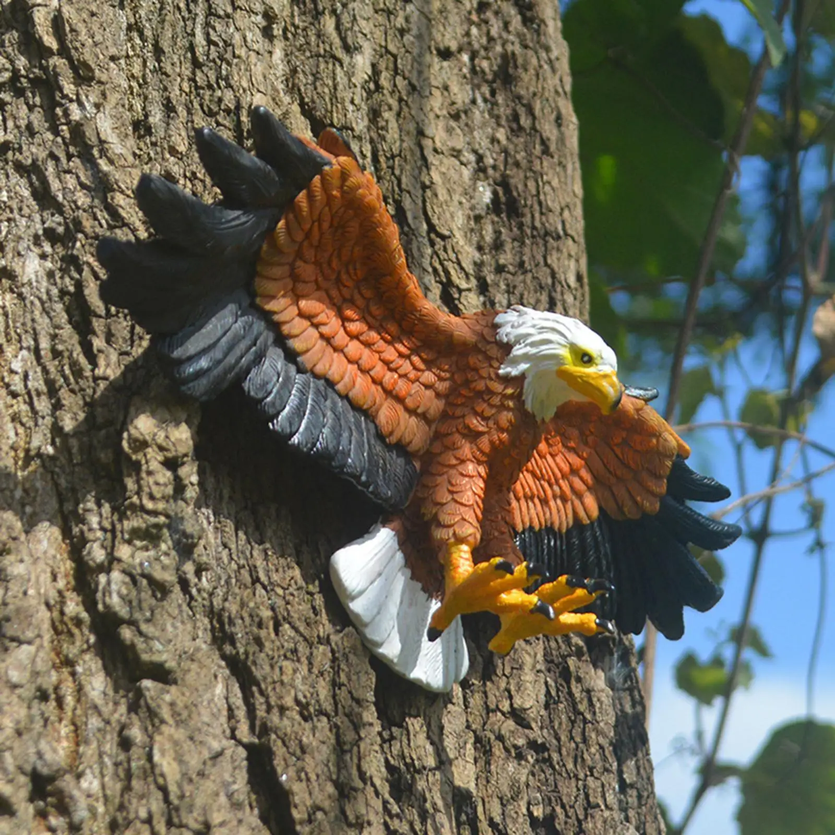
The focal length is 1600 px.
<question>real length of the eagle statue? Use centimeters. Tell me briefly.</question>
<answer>The object referred to as the eagle statue is roughly 29.0 cm long.</answer>
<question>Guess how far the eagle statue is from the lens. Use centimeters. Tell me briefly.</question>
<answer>The distance from the camera to the eagle statue is 67.0 cm.</answer>
